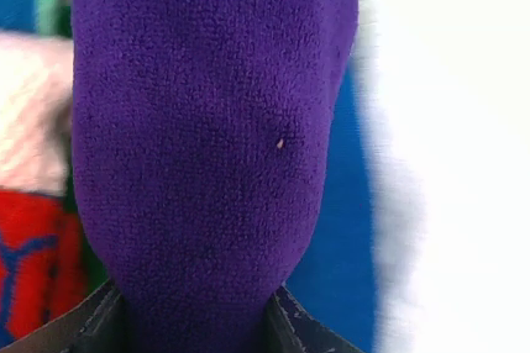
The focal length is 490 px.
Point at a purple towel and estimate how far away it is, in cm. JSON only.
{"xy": [214, 32], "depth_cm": 9.9}
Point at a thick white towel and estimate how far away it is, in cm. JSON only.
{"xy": [466, 51], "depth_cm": 18.7}
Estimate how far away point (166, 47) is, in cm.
10.0
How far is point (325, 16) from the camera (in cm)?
11.2
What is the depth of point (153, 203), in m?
0.107
